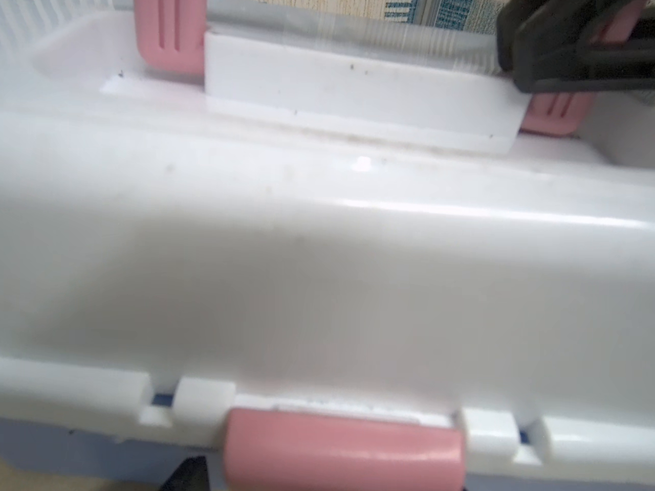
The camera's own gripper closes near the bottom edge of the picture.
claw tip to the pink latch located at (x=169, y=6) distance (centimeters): 13
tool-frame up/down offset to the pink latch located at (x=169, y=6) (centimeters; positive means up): 11
